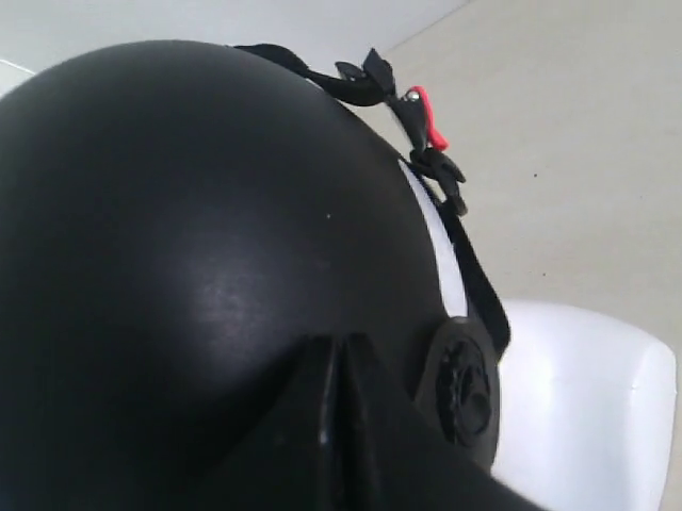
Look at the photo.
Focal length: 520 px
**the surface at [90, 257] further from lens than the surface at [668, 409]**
No.

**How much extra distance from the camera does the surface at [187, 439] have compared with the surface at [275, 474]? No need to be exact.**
3 cm.

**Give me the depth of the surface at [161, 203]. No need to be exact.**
11 cm.

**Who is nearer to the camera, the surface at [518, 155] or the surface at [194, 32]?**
The surface at [518, 155].

